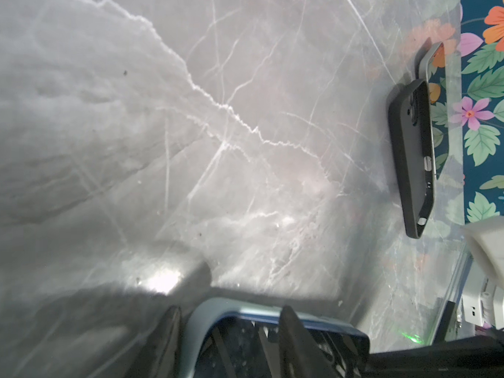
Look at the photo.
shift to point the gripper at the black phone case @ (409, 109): 0.174 meters to the right / 0.039 meters up
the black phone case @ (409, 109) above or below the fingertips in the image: above
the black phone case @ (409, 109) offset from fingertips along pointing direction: 0.177 meters
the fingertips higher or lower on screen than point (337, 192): lower
